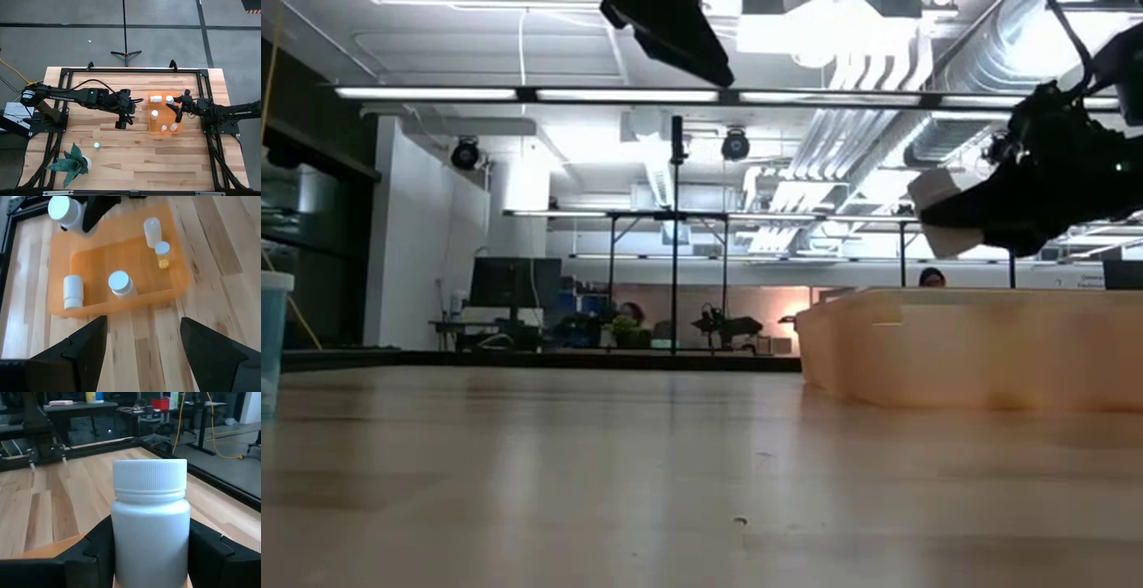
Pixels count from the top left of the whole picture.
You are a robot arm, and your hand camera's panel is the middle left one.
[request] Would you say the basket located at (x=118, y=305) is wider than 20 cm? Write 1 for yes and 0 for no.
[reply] 1
